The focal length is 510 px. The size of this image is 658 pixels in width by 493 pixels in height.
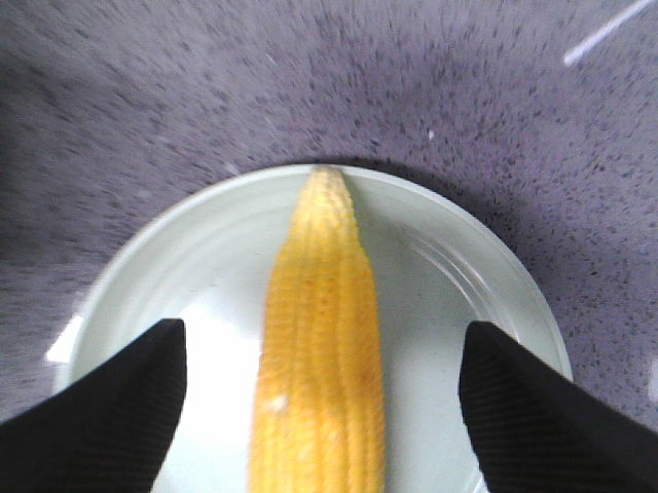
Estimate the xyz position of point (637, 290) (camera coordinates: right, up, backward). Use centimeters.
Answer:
(14.0, -2.6, -23.4)

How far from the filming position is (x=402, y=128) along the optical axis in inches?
8.77

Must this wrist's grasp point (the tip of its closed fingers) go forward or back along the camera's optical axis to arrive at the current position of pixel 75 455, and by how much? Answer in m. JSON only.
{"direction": "back", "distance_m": 0.052}

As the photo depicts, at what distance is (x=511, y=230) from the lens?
0.747 feet

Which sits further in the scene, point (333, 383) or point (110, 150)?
point (110, 150)

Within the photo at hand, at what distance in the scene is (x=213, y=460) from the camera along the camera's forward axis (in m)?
0.215

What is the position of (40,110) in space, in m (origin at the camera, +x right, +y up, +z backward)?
(-0.121, 0.052, -0.216)

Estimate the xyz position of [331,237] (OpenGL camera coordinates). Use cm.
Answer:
(0.1, -0.2, -18.0)

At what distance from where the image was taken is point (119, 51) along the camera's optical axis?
217mm

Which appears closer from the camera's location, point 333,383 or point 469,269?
point 333,383

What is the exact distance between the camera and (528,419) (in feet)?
0.290

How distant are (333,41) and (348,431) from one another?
158 mm

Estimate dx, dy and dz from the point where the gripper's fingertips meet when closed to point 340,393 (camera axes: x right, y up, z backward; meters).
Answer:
(0.004, -0.025, -0.054)

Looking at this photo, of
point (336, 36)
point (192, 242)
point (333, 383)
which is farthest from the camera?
point (336, 36)

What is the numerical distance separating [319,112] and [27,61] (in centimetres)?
12.4

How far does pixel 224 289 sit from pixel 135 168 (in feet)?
0.212

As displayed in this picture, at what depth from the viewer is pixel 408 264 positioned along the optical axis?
0.693 feet

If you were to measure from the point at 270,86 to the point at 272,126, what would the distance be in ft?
0.057

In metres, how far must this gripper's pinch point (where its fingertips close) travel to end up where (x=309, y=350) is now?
0.056

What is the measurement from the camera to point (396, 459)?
221 mm

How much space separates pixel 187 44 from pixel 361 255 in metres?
0.119

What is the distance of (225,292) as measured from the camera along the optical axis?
21.1cm

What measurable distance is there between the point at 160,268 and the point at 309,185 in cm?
6.9

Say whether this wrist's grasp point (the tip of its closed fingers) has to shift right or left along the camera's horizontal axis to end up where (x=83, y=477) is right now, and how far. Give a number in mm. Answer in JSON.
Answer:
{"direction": "left", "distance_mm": 34}

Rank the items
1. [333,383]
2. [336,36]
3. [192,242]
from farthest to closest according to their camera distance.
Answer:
[336,36]
[192,242]
[333,383]

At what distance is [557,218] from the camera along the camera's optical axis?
0.230 meters

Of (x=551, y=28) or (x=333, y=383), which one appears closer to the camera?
(x=333, y=383)
